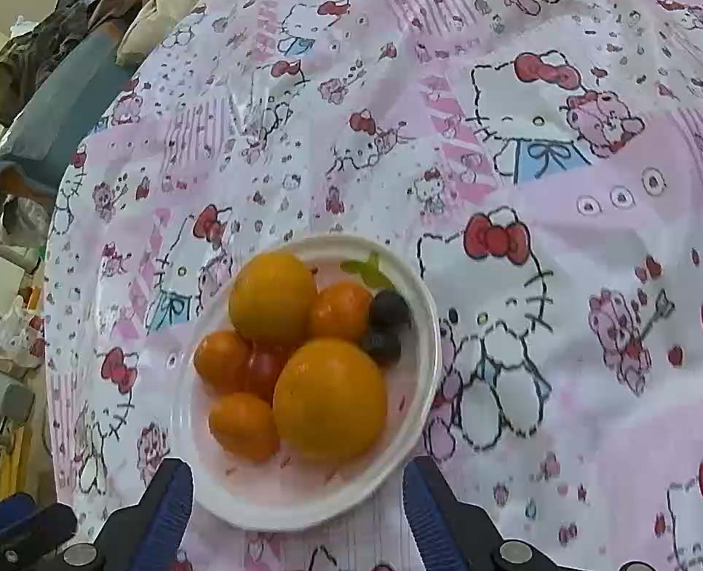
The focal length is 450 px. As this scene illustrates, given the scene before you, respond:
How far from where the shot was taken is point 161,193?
480 millimetres

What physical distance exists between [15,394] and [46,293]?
60.19 inches

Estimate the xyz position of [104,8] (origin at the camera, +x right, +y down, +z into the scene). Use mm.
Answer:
(-486, -617, 714)

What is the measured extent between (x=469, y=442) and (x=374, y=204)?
180 mm

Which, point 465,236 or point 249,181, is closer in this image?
point 465,236

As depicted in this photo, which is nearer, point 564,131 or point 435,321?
point 435,321

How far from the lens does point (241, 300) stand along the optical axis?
0.279 m

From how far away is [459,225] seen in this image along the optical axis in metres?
0.271

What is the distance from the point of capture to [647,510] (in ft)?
0.477

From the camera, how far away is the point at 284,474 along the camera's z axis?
25.5 centimetres

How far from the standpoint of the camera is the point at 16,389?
4.899 ft

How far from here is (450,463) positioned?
0.211 m

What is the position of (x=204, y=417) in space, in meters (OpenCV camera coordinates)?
(-0.105, 0.093, 0.298)

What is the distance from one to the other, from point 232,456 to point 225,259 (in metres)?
0.168

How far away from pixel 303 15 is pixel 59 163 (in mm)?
378

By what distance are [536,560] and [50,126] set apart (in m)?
0.690

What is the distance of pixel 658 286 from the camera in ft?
0.630

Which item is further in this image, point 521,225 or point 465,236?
point 465,236

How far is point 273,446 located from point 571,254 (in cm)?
20.6

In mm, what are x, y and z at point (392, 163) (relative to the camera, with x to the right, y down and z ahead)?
(32, -93, 332)

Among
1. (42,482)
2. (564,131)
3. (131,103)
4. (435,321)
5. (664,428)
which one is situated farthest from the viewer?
(42,482)

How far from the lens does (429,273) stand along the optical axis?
0.270 m

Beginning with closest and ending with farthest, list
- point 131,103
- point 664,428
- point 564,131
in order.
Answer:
point 664,428
point 564,131
point 131,103
